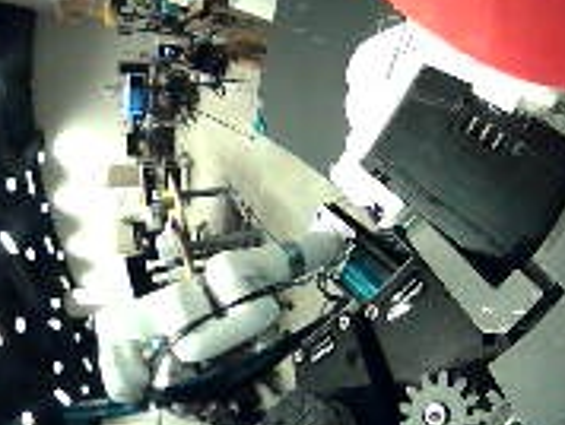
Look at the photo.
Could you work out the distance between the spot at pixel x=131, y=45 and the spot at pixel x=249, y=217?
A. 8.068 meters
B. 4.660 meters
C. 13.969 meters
B
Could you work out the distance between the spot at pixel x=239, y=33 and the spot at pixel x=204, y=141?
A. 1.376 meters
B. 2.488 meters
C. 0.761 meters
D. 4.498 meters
B
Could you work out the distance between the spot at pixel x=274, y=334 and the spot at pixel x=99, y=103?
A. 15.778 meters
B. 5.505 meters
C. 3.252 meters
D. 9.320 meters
B
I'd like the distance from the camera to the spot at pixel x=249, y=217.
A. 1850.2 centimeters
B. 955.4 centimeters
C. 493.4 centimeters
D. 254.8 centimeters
D
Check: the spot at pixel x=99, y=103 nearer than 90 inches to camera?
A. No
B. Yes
A
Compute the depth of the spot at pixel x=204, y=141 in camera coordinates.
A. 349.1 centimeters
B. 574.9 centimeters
A
